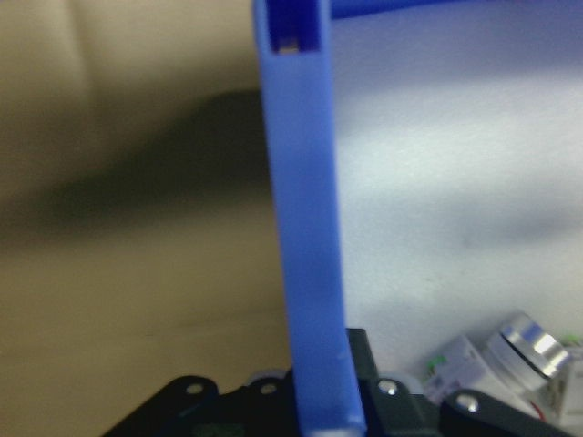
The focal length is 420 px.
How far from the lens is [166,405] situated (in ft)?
0.34

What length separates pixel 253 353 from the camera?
245mm

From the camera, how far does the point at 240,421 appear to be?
100mm

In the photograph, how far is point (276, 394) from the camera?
0.366 ft

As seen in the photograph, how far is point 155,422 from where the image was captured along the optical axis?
0.10m
